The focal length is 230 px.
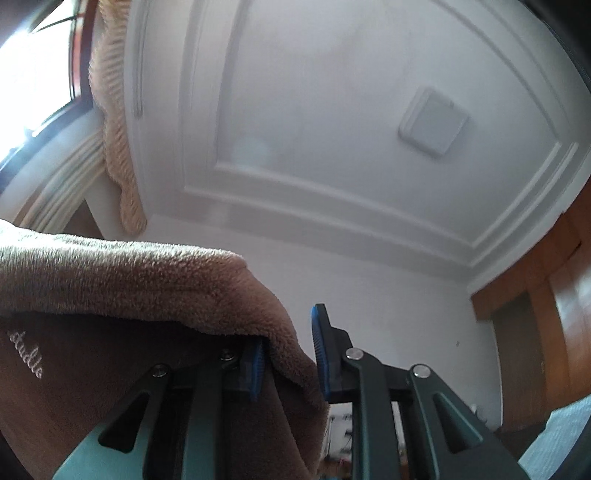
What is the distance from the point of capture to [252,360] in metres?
0.076

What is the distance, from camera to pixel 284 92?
1244 mm

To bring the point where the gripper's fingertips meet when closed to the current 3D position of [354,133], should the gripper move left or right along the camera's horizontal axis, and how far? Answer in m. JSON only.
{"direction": "right", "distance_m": 0.444}

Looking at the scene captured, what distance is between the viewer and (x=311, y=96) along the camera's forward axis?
4.105ft

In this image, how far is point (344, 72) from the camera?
108.4cm

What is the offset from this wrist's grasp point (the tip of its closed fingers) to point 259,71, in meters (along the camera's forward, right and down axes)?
(0.997, -0.214, -1.226)

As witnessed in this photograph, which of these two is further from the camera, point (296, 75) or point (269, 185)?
point (269, 185)

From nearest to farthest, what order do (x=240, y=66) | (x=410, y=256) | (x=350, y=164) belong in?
(x=240, y=66) → (x=350, y=164) → (x=410, y=256)

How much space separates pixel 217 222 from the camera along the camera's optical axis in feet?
7.190

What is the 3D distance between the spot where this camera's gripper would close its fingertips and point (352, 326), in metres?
1.942

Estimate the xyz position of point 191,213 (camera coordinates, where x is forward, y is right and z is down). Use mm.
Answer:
(2136, -1014, -403)

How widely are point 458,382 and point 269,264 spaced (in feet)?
7.936

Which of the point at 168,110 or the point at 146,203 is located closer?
the point at 168,110

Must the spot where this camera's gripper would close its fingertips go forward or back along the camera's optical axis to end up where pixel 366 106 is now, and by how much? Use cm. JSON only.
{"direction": "forward", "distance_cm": 112.0}

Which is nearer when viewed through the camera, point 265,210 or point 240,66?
point 240,66

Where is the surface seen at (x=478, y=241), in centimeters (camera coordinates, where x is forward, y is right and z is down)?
(198.5, 214.6, -14.4)

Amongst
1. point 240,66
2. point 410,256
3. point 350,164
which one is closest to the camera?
point 240,66

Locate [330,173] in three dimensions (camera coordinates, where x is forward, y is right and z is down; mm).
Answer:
(1708, 300, -630)

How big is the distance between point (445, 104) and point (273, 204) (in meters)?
1.662

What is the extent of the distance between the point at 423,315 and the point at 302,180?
1836 mm

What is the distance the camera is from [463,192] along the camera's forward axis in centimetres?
160.8

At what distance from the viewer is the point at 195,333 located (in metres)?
0.100

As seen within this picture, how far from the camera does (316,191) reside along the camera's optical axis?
1849 millimetres

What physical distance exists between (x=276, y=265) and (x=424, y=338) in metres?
1.682

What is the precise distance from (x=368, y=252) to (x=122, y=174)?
250.1 cm

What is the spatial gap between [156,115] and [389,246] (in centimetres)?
247.6

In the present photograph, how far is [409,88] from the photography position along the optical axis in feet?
3.524
